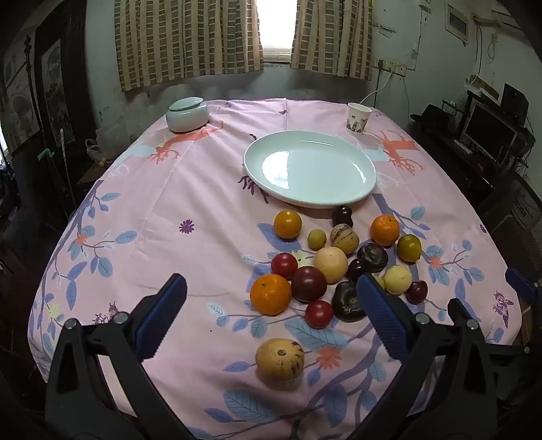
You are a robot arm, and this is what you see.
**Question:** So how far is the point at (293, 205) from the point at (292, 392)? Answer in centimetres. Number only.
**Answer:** 26.2

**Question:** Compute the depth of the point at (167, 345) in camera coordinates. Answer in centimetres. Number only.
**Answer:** 17.8

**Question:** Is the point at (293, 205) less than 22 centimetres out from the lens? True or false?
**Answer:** False.

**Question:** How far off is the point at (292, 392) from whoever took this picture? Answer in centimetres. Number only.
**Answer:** 14.0

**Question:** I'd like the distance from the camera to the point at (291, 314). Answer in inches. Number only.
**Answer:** 8.2

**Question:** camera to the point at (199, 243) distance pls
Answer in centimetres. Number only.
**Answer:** 28.2

